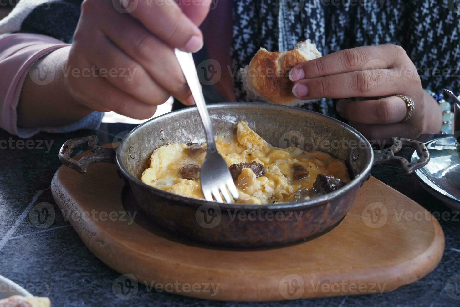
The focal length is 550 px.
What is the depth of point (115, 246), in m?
0.327
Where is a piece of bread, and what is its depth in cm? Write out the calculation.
Pixel: (276, 74)
Edges: (247, 95), (315, 45)
Span in pixels = sqrt((315 - 247)^2 + (95 - 45)^2) = 84 px
Actual span: about 6.8 cm
Depth = focal length * actual span / span in pixels = 550 * 6.8 / 84 = 44.5 cm
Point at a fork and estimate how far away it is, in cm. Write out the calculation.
Pixel: (213, 158)
Edges: (182, 51), (222, 201)
Span in pixels = sqrt((222 - 182)^2 + (201 - 51)^2) = 155 px
Actual span: about 10.0 cm
Depth = focal length * actual span / span in pixels = 550 * 10.0 / 155 = 35.5 cm
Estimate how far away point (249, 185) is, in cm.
36.7
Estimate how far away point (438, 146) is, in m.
0.432
